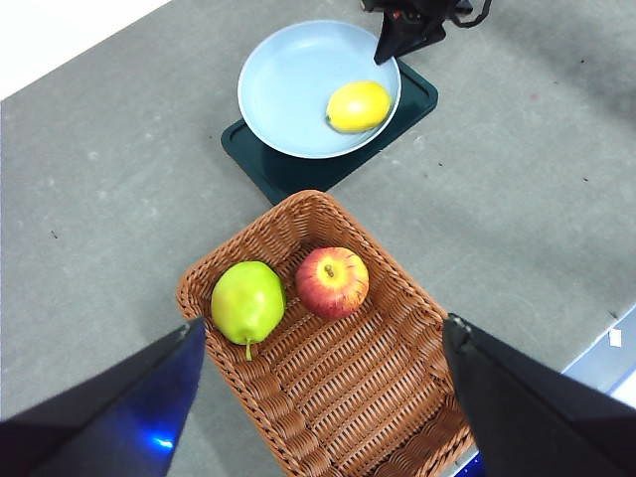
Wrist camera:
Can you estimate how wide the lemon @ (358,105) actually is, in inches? 3.1 inches.
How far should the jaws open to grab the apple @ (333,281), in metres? 0.072 metres.
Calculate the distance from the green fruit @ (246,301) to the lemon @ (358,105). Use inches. 11.0 inches.
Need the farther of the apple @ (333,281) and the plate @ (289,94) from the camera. The plate.
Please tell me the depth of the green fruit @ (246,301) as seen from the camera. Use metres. 0.434 metres.
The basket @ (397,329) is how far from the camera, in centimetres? 47.5 centimetres.
